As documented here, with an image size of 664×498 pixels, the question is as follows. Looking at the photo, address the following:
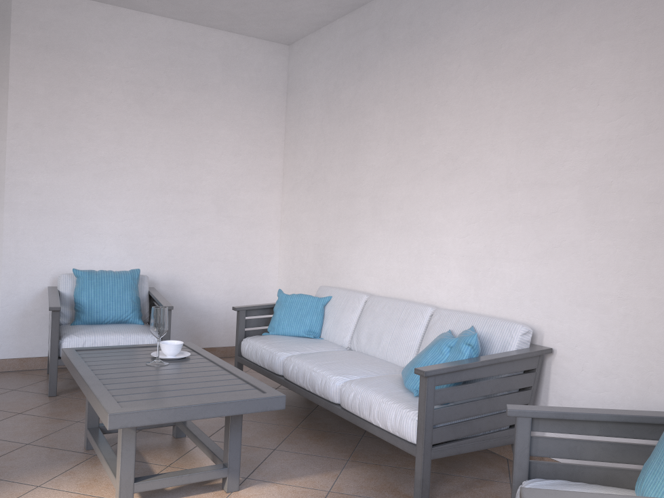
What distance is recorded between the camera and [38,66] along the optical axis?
4547 millimetres

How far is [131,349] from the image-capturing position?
3298 millimetres

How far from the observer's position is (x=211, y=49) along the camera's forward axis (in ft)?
17.2

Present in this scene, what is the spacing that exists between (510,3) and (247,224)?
9.87 feet

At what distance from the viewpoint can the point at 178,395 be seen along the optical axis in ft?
8.00

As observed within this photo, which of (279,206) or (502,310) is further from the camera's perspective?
(279,206)

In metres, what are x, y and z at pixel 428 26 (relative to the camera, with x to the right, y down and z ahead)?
(0.63, -1.44, 3.90)

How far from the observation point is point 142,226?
16.4ft

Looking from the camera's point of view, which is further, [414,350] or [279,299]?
[279,299]

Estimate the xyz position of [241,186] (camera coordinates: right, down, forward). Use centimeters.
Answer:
(-82, -57, 544)

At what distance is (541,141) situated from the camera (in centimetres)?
310

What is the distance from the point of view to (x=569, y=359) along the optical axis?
9.58 ft

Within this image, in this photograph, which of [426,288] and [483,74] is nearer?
[483,74]

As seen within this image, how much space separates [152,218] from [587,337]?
140 inches

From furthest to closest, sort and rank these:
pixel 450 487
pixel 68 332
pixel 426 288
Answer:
pixel 68 332 > pixel 426 288 > pixel 450 487

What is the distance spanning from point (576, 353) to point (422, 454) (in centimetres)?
92

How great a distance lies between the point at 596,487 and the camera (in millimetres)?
1869

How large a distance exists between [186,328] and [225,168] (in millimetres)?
1449

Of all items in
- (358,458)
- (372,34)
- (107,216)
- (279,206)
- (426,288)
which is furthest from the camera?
(279,206)

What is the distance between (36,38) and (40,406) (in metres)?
2.73

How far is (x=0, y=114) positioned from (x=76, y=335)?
1807 millimetres

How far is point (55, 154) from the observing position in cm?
463

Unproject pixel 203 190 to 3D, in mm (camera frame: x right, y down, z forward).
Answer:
(-1122, -507, 5256)
